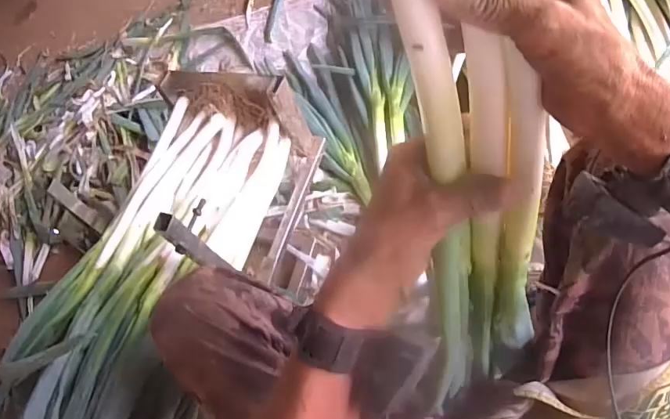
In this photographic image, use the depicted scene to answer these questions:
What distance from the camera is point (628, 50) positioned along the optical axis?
0.643 ft

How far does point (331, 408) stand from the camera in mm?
337

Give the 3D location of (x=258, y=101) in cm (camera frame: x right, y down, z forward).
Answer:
(-14.4, -19.5, 86.4)

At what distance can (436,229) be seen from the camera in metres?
0.310

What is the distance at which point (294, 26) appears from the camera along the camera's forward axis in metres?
1.450

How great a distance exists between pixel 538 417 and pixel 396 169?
32.1 cm

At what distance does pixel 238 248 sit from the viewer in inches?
31.50

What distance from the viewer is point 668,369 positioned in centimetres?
37.5

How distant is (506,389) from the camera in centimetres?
48.4

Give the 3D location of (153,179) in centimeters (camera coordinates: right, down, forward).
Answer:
(-33.4, -4.7, 83.8)

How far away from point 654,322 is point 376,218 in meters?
0.302

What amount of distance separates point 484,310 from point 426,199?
15.7 centimetres

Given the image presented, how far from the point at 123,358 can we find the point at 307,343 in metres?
0.379

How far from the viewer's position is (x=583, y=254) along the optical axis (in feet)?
1.367

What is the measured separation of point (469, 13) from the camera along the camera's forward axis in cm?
21.6

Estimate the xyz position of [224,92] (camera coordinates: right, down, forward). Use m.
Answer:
(-0.211, -0.214, 0.872)
